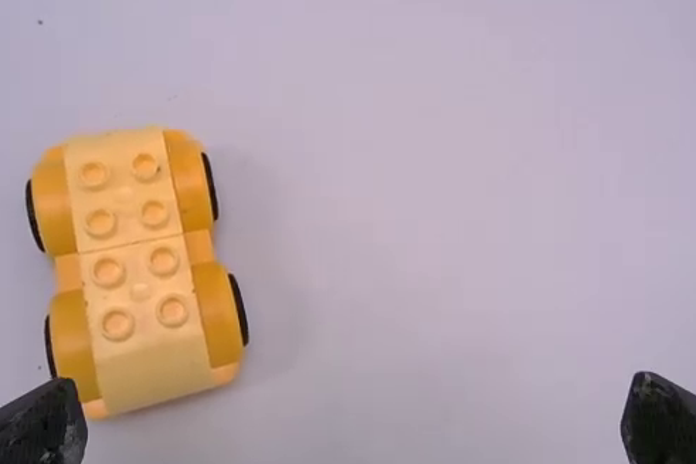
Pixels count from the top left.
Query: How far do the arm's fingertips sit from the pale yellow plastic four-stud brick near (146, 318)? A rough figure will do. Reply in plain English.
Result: The pale yellow plastic four-stud brick near (146, 318) is 93 mm away.
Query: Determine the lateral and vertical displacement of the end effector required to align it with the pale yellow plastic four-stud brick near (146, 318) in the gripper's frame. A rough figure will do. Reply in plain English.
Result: The in-plane displacement from the gripper axis to the pale yellow plastic four-stud brick near (146, 318) amounts to 62 mm left and 30 mm down.
